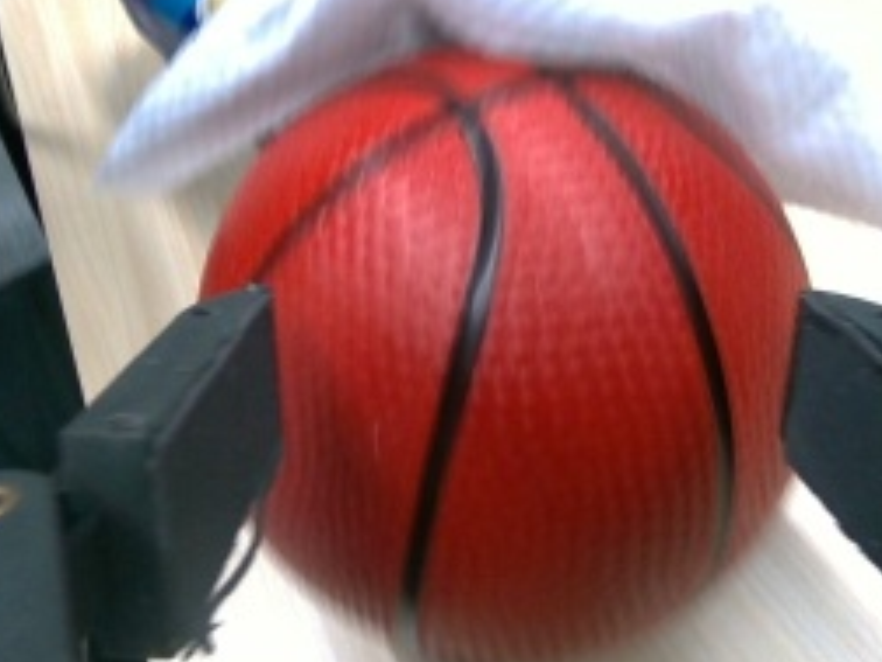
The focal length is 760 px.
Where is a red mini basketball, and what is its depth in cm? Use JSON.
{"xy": [509, 225], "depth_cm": 11.3}
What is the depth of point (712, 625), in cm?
17.9
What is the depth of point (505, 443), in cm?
9.6
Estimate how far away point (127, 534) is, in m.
0.062
